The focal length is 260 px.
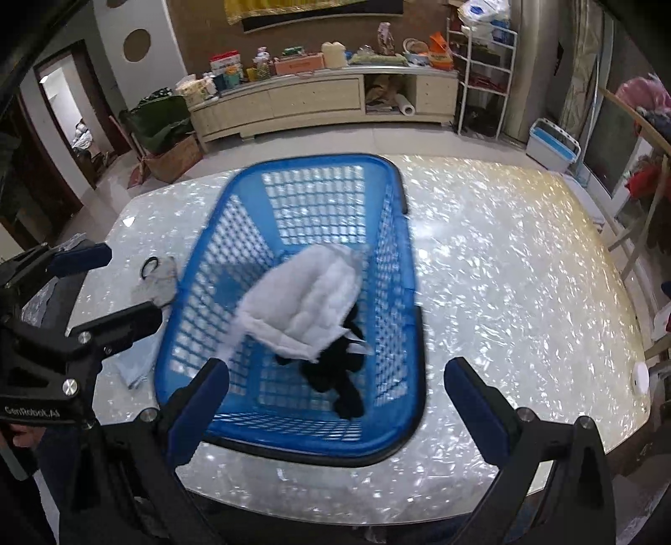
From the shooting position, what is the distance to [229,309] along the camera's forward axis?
0.235 m

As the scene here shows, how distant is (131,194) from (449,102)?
234.7 centimetres

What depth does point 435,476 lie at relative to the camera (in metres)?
0.188

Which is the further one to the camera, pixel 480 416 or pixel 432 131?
pixel 432 131

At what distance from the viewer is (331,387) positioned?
0.217m

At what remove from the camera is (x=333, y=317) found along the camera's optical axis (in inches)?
8.65

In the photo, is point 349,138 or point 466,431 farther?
point 349,138

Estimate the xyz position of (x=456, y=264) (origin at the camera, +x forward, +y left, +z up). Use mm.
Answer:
(313, -158, 28)

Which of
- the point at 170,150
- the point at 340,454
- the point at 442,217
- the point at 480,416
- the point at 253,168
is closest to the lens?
the point at 480,416

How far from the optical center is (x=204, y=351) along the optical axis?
0.189 metres

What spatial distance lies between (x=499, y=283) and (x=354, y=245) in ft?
0.665

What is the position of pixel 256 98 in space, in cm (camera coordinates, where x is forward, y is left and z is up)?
(118.5, 48.5, 112.2)

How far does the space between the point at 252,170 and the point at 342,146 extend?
1214 mm

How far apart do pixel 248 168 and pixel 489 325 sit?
32.7 cm

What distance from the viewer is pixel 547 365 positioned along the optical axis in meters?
0.225

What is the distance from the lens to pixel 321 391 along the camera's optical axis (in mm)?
214

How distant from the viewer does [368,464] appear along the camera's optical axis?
10.7 cm

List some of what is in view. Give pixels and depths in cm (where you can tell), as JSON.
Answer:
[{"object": "long cabinet", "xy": [319, 101], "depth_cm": 124.1}, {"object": "black ring", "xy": [150, 266]}, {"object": "blue slatted basket", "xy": [201, 273], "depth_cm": 19.6}, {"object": "small white disc", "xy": [641, 377]}, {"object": "grey cloth", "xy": [157, 285], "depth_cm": 34.3}, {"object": "white padded cloth", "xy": [310, 302], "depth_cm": 21.8}]
